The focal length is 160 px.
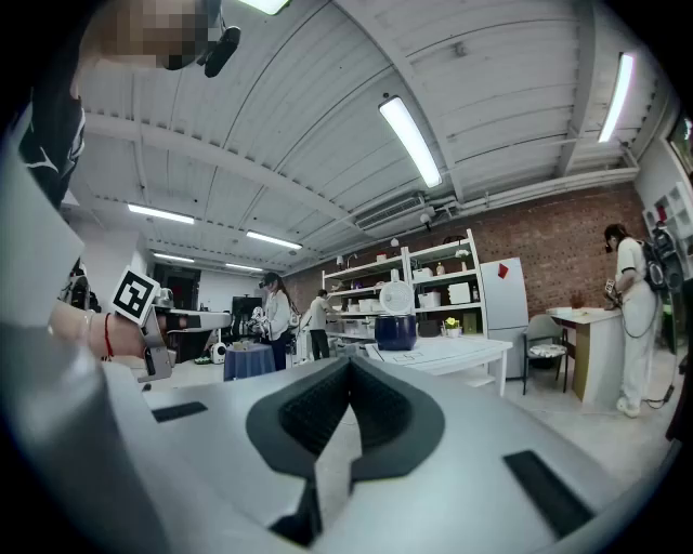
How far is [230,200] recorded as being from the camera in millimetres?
2254

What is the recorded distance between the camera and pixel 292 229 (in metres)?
3.48

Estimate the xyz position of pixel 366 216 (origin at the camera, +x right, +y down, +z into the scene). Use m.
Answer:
(0.297, -1.116, 2.830)

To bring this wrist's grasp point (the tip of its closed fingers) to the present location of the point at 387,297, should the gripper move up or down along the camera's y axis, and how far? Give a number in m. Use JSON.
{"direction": "down", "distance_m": 0.089}

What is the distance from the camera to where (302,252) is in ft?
15.85

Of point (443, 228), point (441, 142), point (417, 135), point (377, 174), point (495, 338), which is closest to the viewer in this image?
point (417, 135)

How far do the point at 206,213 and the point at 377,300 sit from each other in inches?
143.62

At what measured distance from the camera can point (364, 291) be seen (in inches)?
118.55

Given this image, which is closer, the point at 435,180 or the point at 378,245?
the point at 435,180

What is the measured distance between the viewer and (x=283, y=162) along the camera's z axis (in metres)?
1.74

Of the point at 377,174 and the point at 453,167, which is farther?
the point at 377,174

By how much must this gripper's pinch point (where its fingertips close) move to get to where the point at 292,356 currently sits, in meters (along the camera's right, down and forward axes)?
(-1.328, 1.765, 3.405)

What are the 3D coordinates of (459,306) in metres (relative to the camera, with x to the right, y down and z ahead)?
(1.392, 0.354, 1.844)

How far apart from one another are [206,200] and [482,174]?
447.5 cm

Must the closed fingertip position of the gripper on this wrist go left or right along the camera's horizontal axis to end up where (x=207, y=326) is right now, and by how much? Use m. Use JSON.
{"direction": "left", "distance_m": 0.199}

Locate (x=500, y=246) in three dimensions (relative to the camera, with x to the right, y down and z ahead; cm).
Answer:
(236.4, -51.5, 200.8)

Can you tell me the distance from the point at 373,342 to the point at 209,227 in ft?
13.63

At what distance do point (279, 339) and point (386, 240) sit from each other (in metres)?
2.74

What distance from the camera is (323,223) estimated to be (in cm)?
332.2

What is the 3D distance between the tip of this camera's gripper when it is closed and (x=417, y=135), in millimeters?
1771

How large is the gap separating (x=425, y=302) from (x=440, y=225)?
150.2cm

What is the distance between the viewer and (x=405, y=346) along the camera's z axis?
0.91m

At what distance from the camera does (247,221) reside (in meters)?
2.94

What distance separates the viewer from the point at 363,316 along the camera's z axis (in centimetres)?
307.9

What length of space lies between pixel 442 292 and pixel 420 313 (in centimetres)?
51.3

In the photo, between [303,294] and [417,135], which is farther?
[303,294]

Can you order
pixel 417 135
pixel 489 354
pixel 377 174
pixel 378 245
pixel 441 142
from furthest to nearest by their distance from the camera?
pixel 378 245
pixel 377 174
pixel 441 142
pixel 417 135
pixel 489 354
